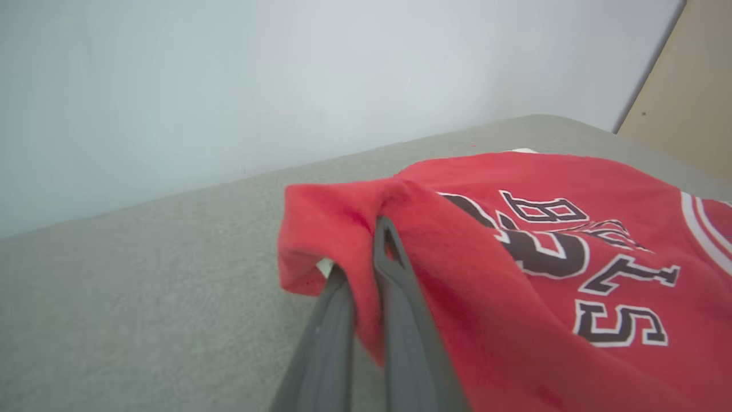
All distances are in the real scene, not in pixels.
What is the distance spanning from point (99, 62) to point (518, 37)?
712mm

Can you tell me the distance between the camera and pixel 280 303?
177 millimetres

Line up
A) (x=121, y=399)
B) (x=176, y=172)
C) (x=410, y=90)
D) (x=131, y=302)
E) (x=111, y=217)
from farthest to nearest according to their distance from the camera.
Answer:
1. (x=410, y=90)
2. (x=176, y=172)
3. (x=111, y=217)
4. (x=131, y=302)
5. (x=121, y=399)

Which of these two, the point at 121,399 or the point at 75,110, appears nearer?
the point at 121,399

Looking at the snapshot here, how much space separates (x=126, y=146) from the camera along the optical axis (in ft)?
1.162

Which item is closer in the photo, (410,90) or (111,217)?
(111,217)

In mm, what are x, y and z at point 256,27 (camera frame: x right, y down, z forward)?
(-146, -253, 353)

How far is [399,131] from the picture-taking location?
554mm

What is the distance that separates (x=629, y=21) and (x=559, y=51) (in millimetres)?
278

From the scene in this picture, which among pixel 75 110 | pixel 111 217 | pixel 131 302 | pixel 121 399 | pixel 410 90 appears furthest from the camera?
pixel 410 90

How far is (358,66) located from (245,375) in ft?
1.485

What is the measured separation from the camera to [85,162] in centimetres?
34.0

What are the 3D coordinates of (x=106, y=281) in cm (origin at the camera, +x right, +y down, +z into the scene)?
(-18.0, 4.4, 18.1)

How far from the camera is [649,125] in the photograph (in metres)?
0.881

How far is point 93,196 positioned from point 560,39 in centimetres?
94.9

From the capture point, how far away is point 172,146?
0.382m

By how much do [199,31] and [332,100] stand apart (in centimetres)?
20.1

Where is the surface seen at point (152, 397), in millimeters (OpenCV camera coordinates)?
(-107, 90, 130)

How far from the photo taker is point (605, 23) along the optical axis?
2.112 ft

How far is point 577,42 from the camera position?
25.26 inches

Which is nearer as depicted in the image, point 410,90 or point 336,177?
point 336,177

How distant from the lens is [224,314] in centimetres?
16.8

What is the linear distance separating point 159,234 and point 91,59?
25.4 centimetres
